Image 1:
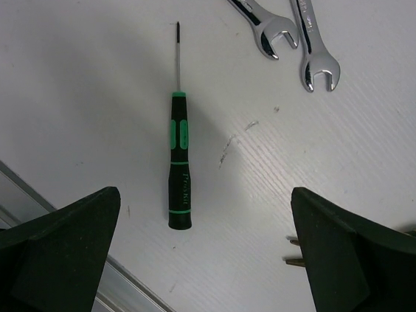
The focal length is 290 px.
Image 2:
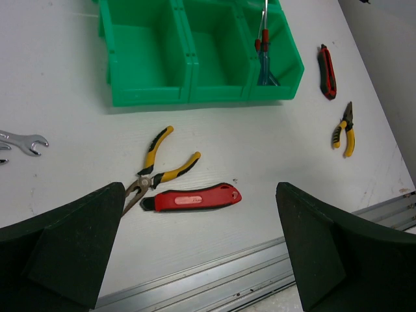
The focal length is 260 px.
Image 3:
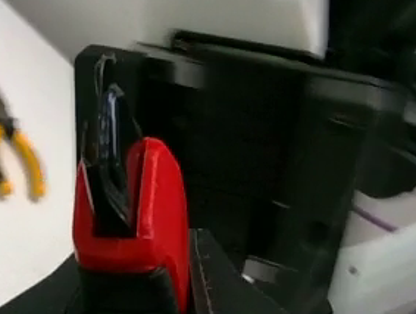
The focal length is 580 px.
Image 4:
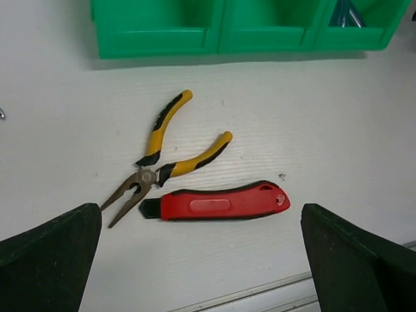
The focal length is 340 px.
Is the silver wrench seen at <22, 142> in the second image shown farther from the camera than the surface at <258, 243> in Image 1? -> Yes
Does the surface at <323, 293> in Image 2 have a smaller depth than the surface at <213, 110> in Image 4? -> Yes
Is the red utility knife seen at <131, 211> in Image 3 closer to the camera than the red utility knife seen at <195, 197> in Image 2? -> Yes
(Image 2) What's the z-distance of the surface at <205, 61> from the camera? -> 49.3 cm
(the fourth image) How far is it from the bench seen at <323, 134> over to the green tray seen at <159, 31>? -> 23.1 cm
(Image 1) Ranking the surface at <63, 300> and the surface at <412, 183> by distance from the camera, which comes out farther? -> The surface at <412, 183>
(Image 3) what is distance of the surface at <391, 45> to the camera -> 25.1 cm
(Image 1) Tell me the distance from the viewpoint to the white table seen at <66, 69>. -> 19.9 cm
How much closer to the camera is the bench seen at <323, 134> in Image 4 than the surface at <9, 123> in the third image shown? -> 17.1 cm
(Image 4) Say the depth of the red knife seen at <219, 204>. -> 34.0 cm
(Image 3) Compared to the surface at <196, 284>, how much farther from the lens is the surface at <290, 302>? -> 8.7 cm
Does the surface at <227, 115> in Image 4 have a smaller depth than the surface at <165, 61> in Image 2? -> Yes
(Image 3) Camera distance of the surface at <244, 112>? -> 18.5 cm
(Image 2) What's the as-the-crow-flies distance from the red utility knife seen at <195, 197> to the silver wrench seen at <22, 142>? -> 24.4 cm
